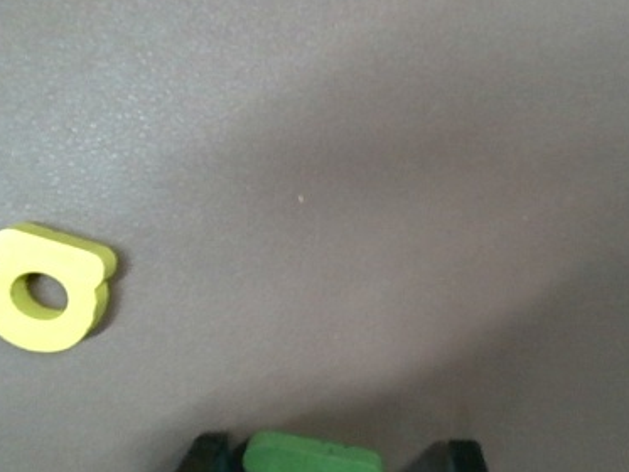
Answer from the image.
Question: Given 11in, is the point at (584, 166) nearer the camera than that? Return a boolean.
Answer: true

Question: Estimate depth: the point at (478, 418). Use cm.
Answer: 15.2cm

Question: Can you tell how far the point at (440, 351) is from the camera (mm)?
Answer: 150mm

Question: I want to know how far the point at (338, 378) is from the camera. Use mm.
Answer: 152mm

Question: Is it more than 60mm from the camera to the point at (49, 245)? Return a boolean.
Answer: true

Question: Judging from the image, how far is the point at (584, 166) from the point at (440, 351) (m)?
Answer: 0.054m

